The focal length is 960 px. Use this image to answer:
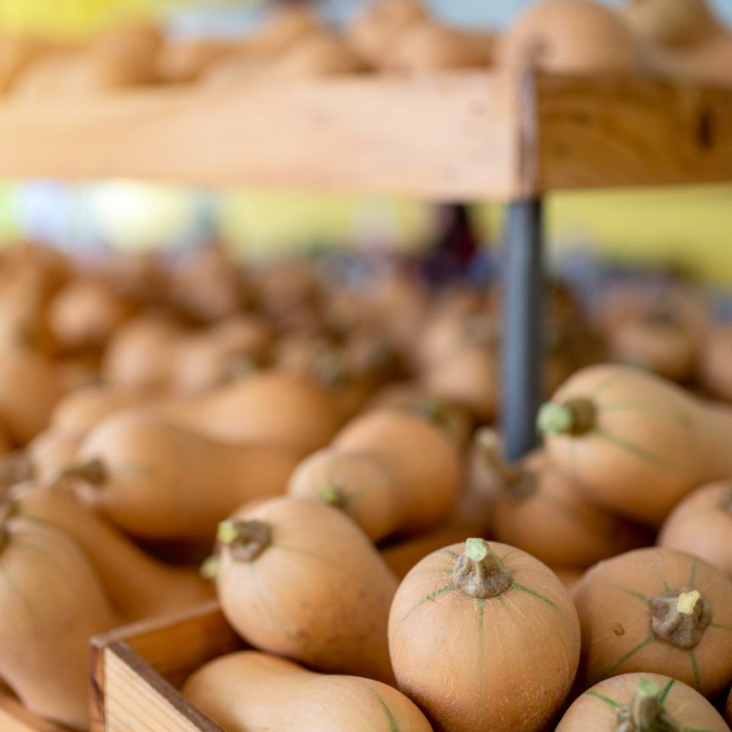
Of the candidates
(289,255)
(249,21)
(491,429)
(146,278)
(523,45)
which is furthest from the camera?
(249,21)

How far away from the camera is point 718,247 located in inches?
140

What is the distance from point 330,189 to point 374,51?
403 mm

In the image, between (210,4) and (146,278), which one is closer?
(146,278)

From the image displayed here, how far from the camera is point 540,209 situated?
952mm

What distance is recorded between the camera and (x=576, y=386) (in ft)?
3.07

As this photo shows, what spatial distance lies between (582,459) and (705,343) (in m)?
0.66

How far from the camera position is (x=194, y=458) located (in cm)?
103

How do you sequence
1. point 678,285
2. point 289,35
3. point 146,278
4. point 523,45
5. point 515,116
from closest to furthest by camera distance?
point 515,116 → point 523,45 → point 289,35 → point 146,278 → point 678,285

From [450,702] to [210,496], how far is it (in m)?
0.48

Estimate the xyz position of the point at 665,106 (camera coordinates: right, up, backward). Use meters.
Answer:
(0.29, 0.25, -0.93)

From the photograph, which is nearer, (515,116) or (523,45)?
(515,116)

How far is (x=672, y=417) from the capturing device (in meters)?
0.90

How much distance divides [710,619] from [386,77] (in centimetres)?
63

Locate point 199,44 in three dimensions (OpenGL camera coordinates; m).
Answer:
(-0.26, 0.51, -1.54)

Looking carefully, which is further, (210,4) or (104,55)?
(210,4)

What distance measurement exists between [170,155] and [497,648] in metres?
0.77

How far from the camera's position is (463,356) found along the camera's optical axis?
139cm

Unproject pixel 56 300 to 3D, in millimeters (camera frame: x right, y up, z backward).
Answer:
(-616, 131, -1916)

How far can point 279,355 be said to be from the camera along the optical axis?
1545 millimetres

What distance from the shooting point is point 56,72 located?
1.54 meters

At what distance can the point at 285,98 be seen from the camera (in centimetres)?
102

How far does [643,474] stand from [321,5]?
412cm
